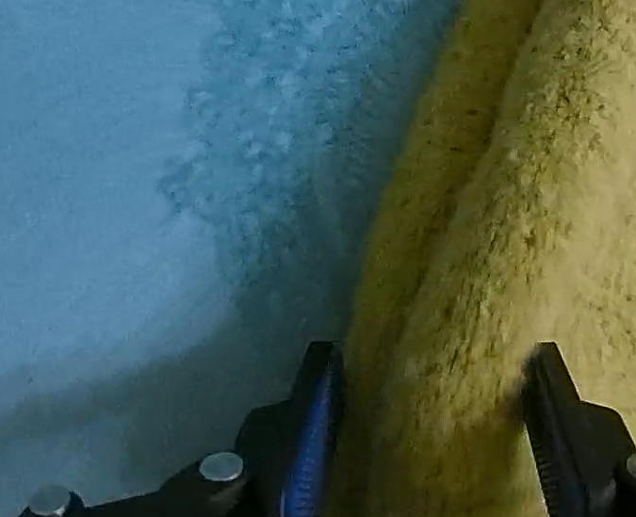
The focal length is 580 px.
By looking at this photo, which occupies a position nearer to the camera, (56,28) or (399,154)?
(56,28)

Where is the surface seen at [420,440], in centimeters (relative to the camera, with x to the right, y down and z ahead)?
(2.0, 3.8, 11.6)

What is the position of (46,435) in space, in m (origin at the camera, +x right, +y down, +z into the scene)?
(-0.074, 0.048, 0.138)

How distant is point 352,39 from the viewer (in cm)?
16.3

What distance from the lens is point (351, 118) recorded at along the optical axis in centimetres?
16.7

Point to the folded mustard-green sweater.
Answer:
(581, 241)

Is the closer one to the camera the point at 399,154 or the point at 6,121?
the point at 6,121

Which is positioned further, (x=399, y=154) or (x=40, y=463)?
(x=399, y=154)

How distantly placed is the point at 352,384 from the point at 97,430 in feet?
0.231

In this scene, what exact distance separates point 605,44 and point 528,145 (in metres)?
0.040

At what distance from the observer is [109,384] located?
0.144 metres

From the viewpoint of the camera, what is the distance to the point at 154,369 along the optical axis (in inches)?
5.86

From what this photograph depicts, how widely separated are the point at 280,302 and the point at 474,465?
0.072 metres

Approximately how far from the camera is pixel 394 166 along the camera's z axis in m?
0.174

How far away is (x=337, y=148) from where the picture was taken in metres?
0.166

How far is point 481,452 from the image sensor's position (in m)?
0.114

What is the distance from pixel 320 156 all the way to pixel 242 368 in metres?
0.064

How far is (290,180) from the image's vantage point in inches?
6.32
